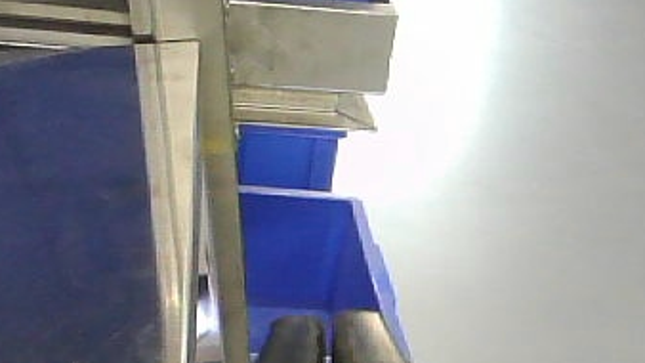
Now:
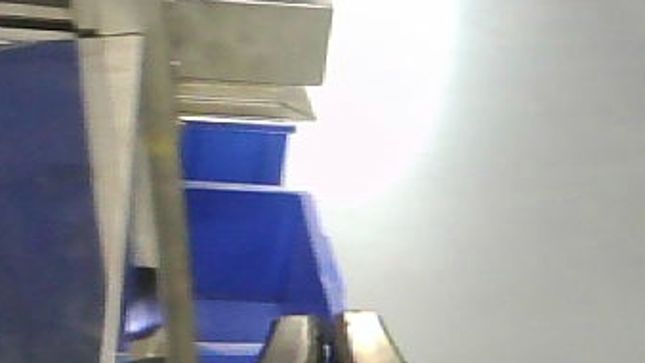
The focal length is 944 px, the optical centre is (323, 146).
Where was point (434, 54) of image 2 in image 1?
[478, 58]
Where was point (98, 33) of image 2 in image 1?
[156, 39]
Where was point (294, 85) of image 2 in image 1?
[354, 94]
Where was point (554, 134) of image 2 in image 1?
[602, 141]
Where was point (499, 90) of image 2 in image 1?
[545, 95]
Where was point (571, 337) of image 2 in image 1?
[621, 351]
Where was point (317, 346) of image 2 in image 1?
on the gripper
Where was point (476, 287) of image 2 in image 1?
[522, 297]
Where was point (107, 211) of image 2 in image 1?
[170, 228]
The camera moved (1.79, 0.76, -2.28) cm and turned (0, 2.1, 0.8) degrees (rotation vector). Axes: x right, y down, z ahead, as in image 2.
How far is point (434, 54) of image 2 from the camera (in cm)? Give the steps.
Same point in image 1: (478, 58)
Lens distortion: small
Corrected for the turn = (478, 58) rotated by (0, -2.1, -0.8) degrees = (441, 57)
Disparity in x = 441 − 434 = 7 px, too small to triangulate
Estimated depth ≈ 268.8 cm
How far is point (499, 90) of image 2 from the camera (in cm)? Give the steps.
Same point in image 1: (545, 95)
Lens distortion: small
Corrected for the turn = (545, 95) rotated by (0, -2.1, -0.8) degrees = (508, 93)
Disparity in x = 508 − 499 = 9 px, too small to triangulate
Estimated depth ≈ 246.5 cm
